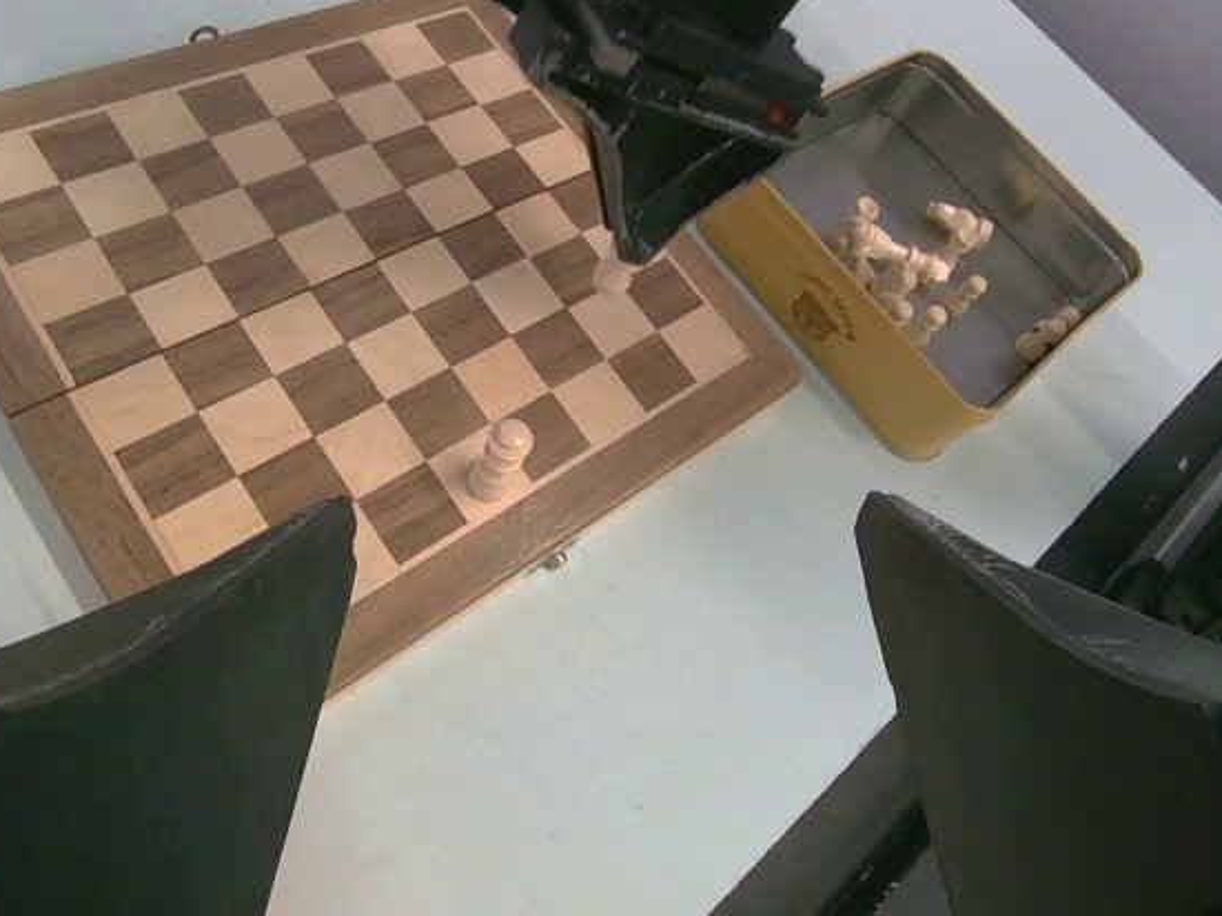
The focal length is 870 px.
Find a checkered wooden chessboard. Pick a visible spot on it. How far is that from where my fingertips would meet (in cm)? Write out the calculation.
Where the fingertips would meet: at (604, 493), depth ≈ 14.9 cm
Checkered wooden chessboard: at (269, 262), depth ≈ 35.6 cm
Forward = object depth - fingertip depth = 35.6 - 14.9 = 20.7 cm
Right of the fingertips ≈ -14.1 cm
Down from the fingertips ≈ -7.0 cm
Distance = √(forward² + right² + down²) = √(20.7² + (-14.1)² + (-7.0)²) = 26.0 cm
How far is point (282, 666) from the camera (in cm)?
11.5
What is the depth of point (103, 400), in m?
0.31
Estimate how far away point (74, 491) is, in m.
0.29
